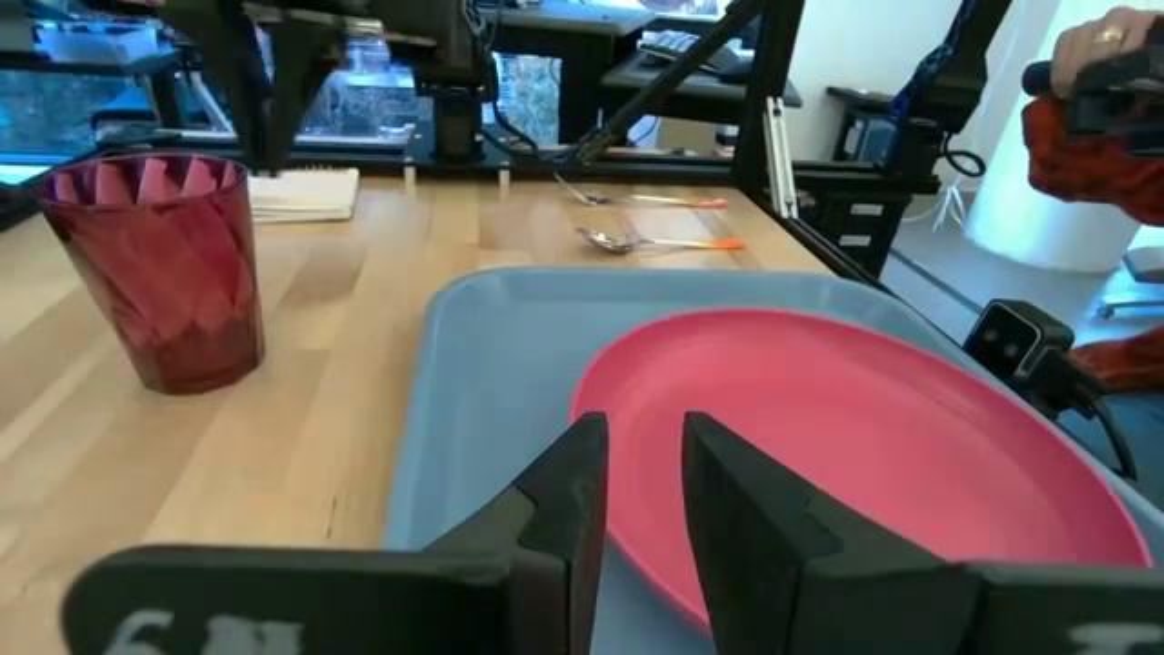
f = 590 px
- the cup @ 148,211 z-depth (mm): 278
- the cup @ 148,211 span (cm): 13
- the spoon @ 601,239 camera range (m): 0.57
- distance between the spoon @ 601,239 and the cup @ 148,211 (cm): 37
